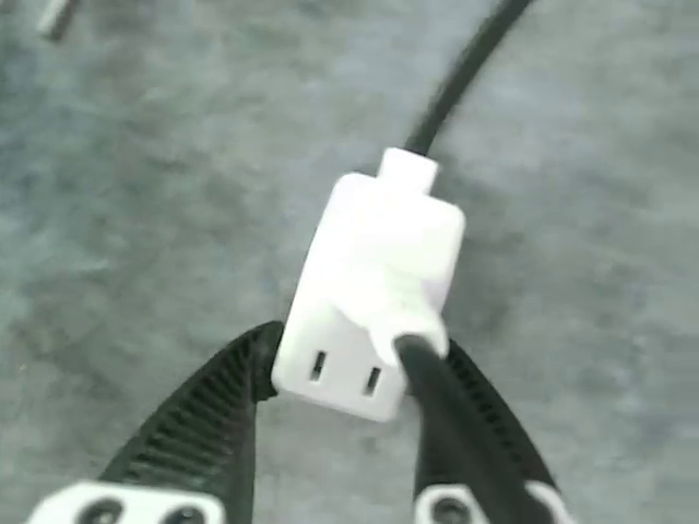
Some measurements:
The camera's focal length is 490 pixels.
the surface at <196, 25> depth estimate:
12.0 cm.
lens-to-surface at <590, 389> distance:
13.0 cm.
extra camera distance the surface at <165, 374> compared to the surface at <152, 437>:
5.0 cm.
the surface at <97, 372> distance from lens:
13.8 cm.
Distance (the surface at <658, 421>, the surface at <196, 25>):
15.4 cm.
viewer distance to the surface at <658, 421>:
13.0 cm.
